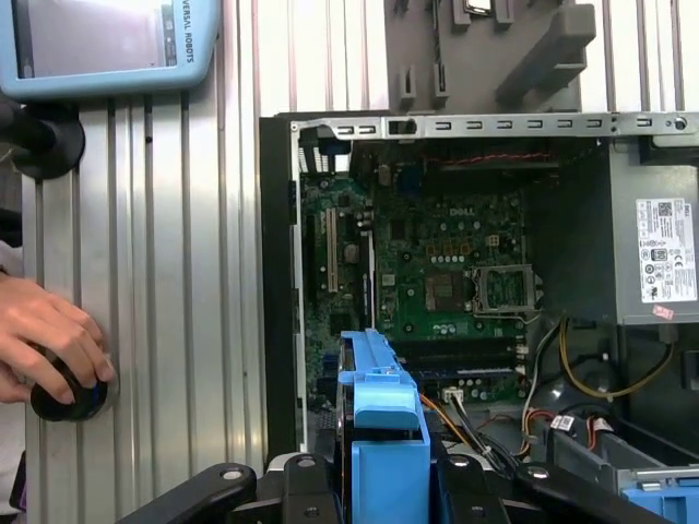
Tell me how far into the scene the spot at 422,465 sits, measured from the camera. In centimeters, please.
roughly 11.7 cm
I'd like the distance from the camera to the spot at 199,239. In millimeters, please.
roughly 471 mm
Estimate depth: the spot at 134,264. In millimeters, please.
roughly 469 mm
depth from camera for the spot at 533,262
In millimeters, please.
roughly 452 mm
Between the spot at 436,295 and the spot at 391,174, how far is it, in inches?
roughly 5.3 in
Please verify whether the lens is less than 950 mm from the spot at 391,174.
yes
